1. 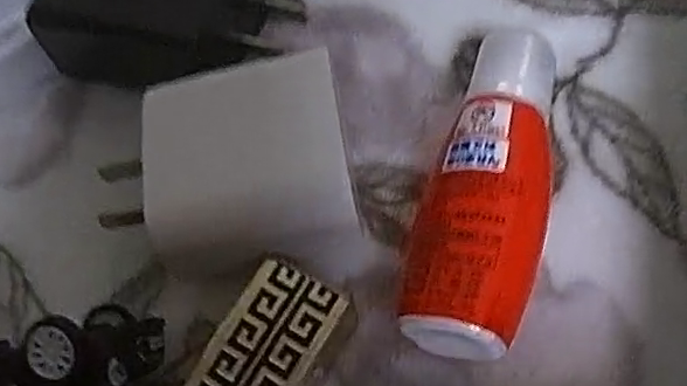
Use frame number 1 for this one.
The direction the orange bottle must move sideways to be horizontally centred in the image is left.
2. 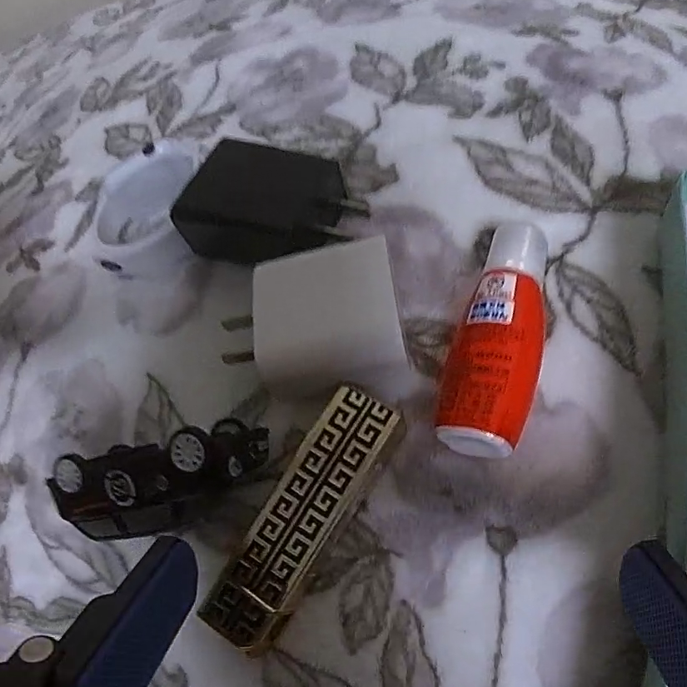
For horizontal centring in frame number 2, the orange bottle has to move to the left.
